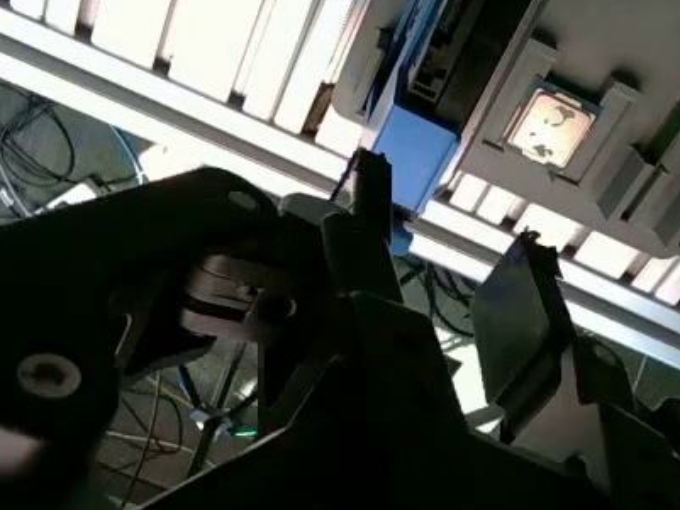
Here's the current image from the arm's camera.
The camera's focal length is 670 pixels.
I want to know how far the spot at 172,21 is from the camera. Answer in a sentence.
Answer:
Measured from the camera, the spot at 172,21 is 33.5 cm away.
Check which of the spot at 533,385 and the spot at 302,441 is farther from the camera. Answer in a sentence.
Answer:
When the spot at 533,385 and the spot at 302,441 are compared by camera distance, the farther is the spot at 533,385.
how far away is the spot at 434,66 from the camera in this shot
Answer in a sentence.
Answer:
Seen from the camera, the spot at 434,66 lies at a depth of 17.9 cm.
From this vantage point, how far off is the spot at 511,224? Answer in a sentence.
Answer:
The spot at 511,224 sits 37.0 cm from the camera.
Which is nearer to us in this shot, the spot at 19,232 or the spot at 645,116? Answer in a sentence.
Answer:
The nearer to the camera, of the spot at 19,232 and the spot at 645,116, is the spot at 19,232.
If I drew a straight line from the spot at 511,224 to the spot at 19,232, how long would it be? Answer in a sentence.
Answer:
In the real scene, the spot at 511,224 and the spot at 19,232 are separated by 31.5 cm, point to point.
